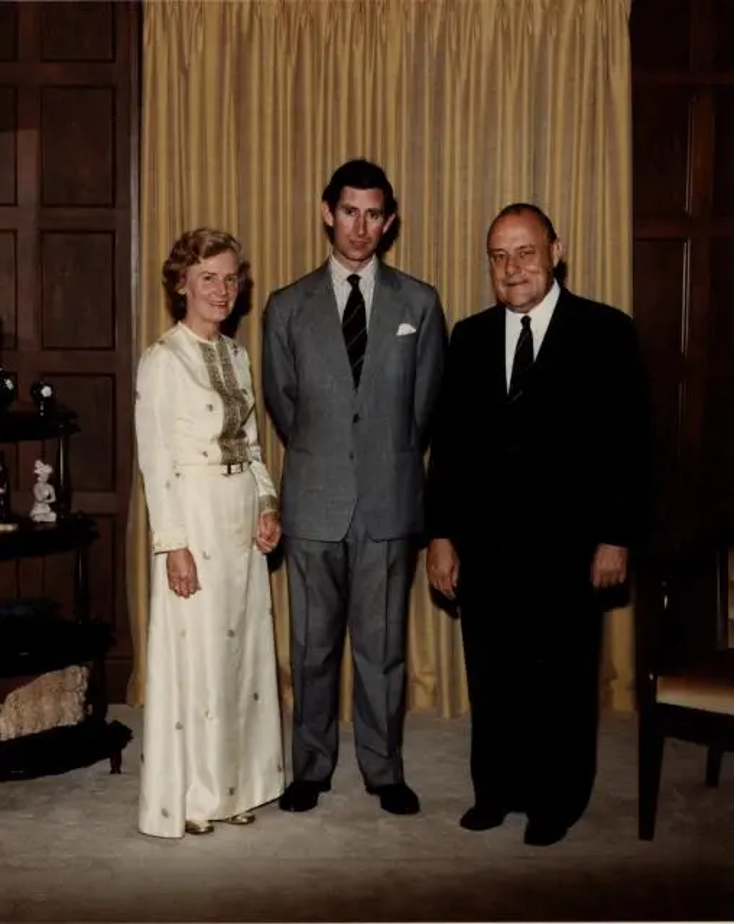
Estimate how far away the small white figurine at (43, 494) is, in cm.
411.3
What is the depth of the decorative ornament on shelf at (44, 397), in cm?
407.8
